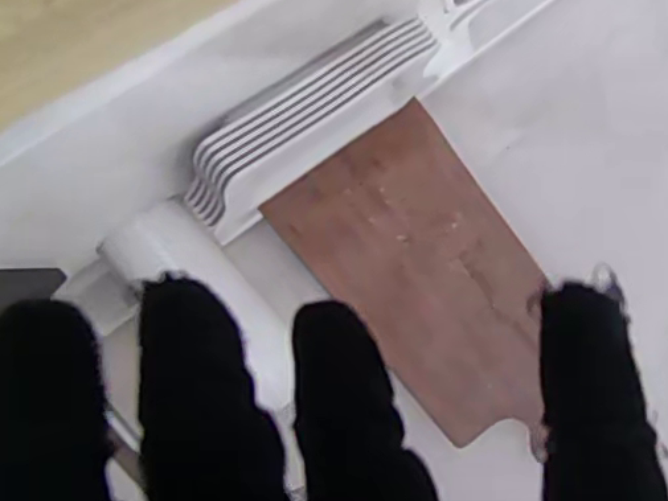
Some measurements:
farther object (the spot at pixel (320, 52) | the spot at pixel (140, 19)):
The spot at pixel (320, 52)
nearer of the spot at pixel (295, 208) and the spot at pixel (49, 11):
The spot at pixel (49, 11)
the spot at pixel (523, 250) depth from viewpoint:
66 cm
